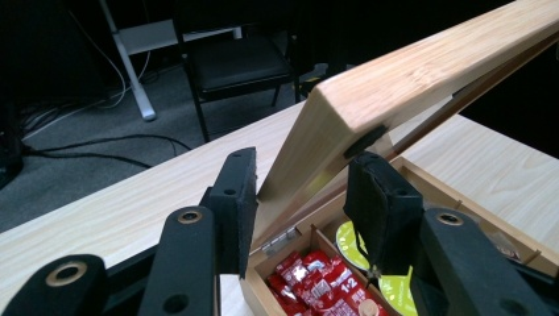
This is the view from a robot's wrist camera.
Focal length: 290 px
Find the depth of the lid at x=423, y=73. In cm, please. 6.8 centimetres
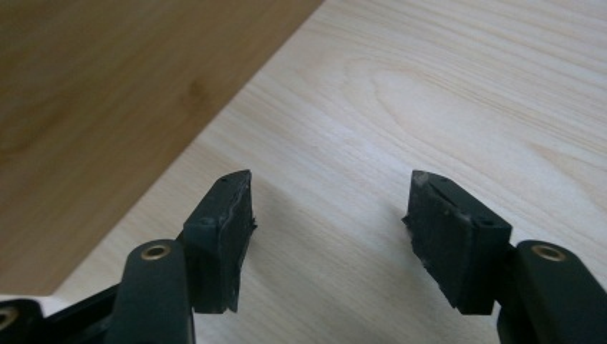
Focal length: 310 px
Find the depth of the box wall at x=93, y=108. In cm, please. 8.7 centimetres
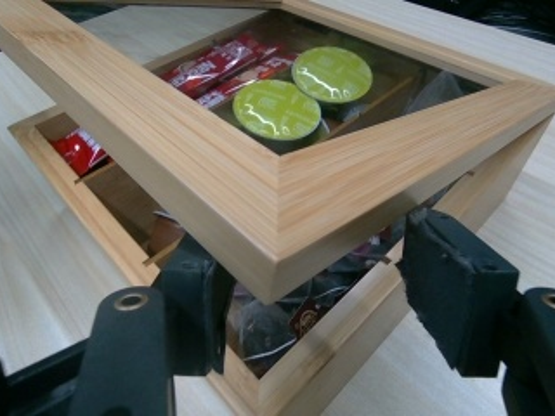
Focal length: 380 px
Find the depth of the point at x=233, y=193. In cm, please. 7.1 centimetres
